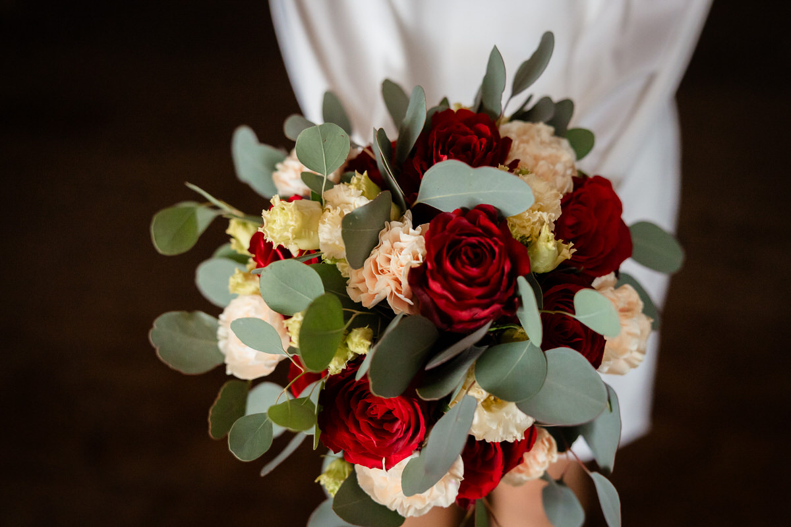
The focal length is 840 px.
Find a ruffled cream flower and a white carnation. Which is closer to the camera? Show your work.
Ruffled cream flower: pixel (390, 267), depth ~ 46.6 cm
White carnation: pixel (395, 495), depth ~ 51.6 cm
Depths: 46.6 < 51.6
Closer to the camera: ruffled cream flower
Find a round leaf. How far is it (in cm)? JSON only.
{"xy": [567, 391], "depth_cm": 47.1}
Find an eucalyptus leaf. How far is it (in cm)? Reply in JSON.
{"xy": [473, 188], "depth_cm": 46.9}
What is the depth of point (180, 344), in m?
0.58
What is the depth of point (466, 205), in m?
0.48
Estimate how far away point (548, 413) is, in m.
0.47
